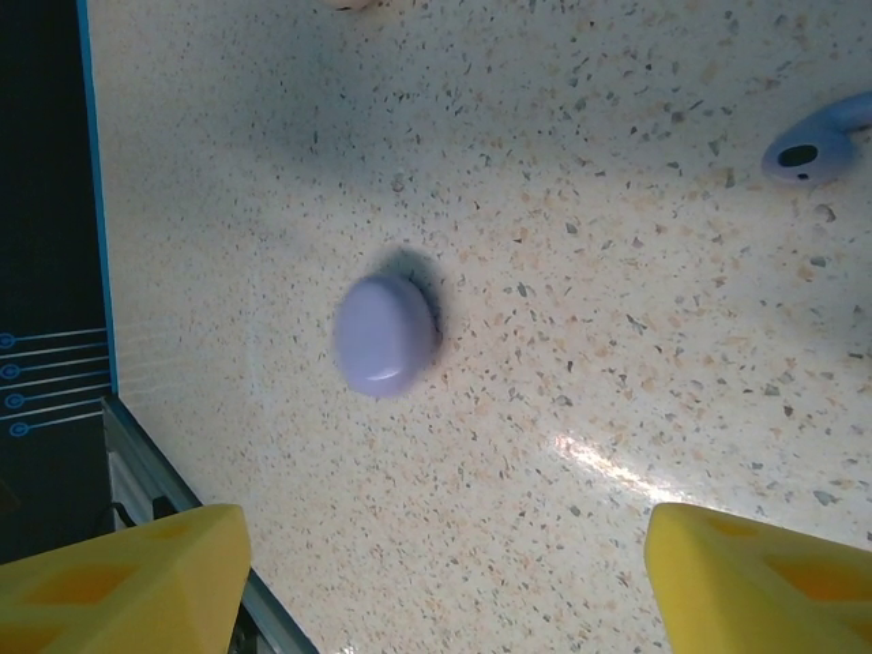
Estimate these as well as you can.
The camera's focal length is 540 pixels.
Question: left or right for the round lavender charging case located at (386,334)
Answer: I'd say left.

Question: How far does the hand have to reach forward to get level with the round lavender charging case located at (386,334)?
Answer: I'd say 0.113 meters.

